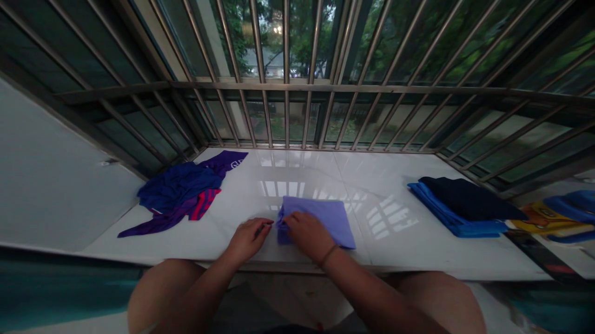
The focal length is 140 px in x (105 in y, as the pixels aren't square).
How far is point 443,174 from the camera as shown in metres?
0.732

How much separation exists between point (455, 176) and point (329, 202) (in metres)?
0.740

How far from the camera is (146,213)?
506 millimetres

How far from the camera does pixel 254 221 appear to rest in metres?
0.436

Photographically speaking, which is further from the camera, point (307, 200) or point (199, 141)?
point (199, 141)

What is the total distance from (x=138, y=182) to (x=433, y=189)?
3.683 ft

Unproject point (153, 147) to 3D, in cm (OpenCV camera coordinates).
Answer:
(-56.4, -8.1, 58.2)

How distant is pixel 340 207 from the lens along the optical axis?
0.512 metres

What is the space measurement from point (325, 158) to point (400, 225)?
1236mm

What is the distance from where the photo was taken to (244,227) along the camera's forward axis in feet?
1.381

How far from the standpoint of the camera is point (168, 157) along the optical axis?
680mm

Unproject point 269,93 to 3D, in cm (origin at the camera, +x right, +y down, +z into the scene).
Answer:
(-10.8, -41.5, 65.7)

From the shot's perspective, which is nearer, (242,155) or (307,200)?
(307,200)

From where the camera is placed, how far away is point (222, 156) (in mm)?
808

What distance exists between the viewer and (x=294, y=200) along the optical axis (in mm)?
498

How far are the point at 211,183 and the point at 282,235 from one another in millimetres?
398

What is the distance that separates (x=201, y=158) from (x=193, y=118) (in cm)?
28.8

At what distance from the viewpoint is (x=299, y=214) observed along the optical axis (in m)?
0.411

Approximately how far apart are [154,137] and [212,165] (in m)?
0.262

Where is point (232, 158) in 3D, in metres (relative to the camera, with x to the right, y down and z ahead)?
(-0.333, -0.027, 0.795)
